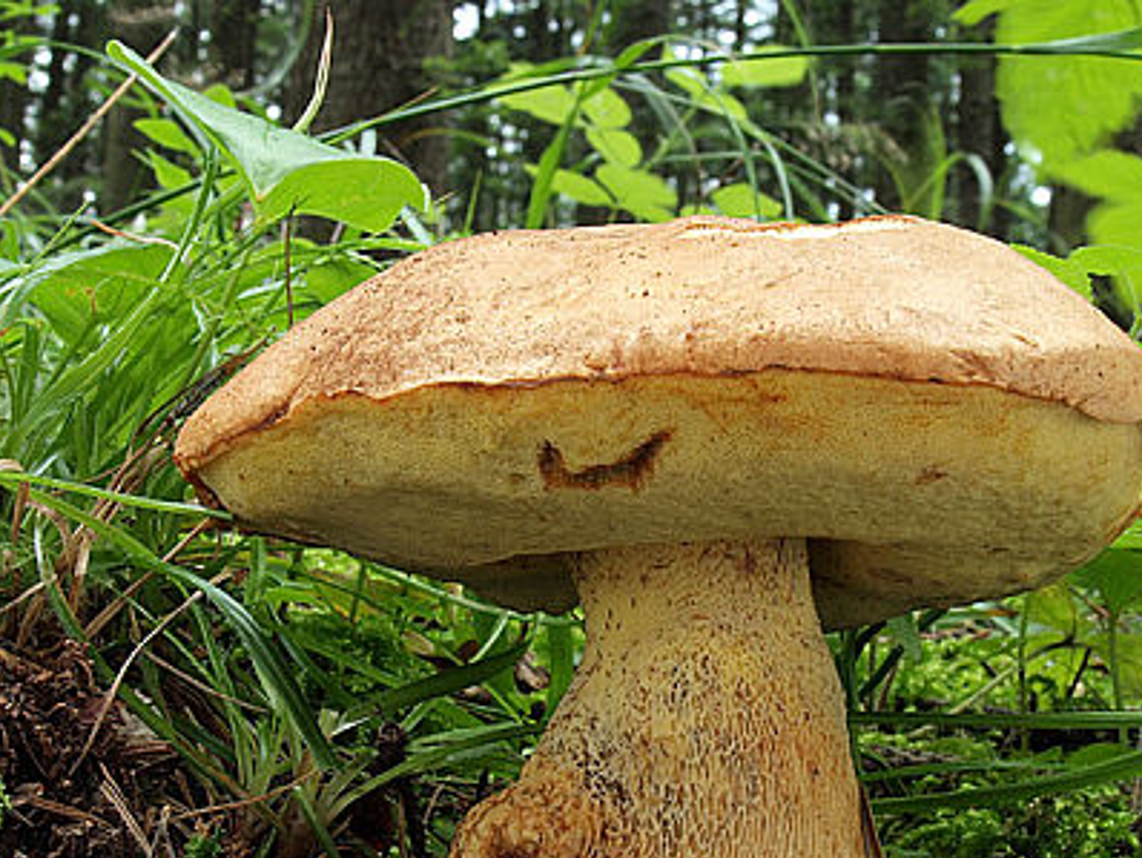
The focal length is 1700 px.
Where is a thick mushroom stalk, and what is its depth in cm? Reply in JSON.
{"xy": [695, 816], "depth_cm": 22.6}
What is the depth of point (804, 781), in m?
0.23
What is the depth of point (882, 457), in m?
0.19
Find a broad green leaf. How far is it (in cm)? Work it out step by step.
Location: (291, 162)
Edge pixels: (110, 55), (423, 208)
Size in pixels = √((423 − 110)² + (208 − 55)²) = 348 px
True size ≈ 4.9 cm
Distance from the camera = focal length × true size ÷ size in pixels = 1700 × 4.9 ÷ 348 = 23.9 cm
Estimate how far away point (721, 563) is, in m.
0.23
